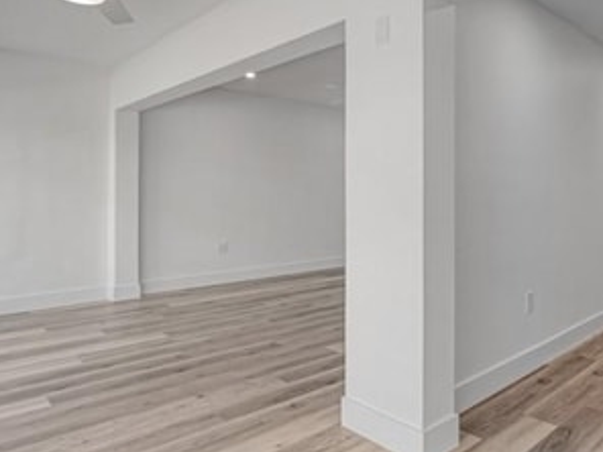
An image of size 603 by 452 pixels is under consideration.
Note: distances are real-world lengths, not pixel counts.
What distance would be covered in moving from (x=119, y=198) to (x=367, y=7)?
4062 mm

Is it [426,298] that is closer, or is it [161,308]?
[426,298]

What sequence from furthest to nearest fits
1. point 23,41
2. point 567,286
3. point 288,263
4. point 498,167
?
point 288,263 → point 23,41 → point 567,286 → point 498,167

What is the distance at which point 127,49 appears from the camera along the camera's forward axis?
15.6 feet

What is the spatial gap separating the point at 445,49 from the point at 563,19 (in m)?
1.86

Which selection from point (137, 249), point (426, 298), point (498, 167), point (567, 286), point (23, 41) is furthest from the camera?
point (137, 249)

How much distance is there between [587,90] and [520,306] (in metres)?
1.96

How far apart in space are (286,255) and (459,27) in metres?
4.82

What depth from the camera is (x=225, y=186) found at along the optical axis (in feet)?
21.0

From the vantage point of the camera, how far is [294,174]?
23.0ft

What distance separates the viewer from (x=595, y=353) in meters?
3.38

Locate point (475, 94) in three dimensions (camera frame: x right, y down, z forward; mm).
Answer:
(1023, -764, 2646)

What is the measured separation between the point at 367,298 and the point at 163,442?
3.87 feet

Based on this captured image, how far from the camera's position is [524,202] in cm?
303

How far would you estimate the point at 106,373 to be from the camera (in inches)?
134

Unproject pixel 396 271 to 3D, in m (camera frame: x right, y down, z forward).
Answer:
(0.45, 0.20, 2.21)

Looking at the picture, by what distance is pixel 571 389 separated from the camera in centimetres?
280

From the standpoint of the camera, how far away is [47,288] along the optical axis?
210 inches

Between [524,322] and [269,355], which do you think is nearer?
[524,322]

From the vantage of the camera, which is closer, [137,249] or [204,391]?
[204,391]

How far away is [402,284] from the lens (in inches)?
85.9

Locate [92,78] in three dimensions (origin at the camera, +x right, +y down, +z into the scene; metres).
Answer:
(-2.18, -1.61, 5.41)

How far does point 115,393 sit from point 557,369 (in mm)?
2768
